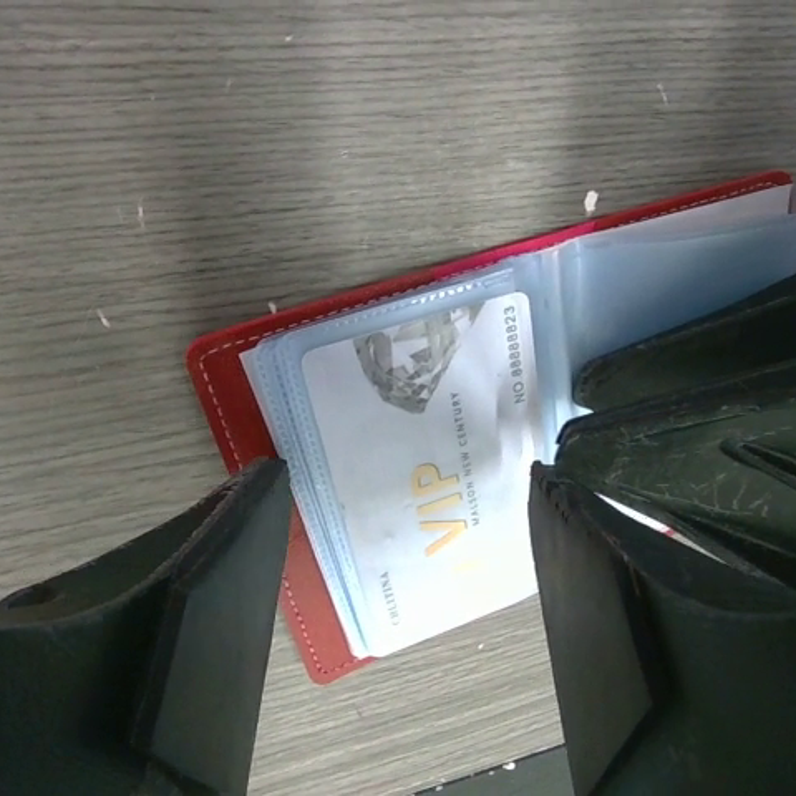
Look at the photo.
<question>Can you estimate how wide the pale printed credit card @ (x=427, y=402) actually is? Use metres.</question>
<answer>approx. 0.052 metres</answer>
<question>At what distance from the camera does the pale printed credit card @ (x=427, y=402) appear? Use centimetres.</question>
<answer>approx. 15.3 centimetres</answer>
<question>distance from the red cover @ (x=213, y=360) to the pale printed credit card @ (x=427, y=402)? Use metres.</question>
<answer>approx. 0.049 metres</answer>
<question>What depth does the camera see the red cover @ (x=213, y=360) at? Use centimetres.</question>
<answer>approx. 14.3 centimetres</answer>
